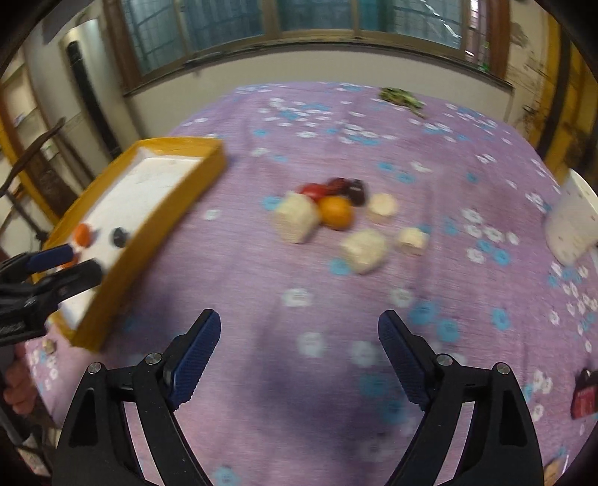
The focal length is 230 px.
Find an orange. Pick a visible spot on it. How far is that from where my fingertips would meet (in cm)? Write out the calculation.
Where the fingertips would meet: at (299, 312), depth ≈ 12.9 cm
Orange: at (335, 209), depth ≈ 19.4 cm
Ahead = object depth - fingertip depth = 19.4 - 12.9 = 6.5 cm
Right of the fingertips ≈ 3.2 cm
Down from the fingertips ≈ -7.0 cm
Straight-line distance = √(ahead² + right² + down²) = √(6.5² + 3.2² + (-7.0)²) = 10.1 cm
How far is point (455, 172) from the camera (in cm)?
25.3
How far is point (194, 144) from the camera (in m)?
0.297
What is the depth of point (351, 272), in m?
0.187
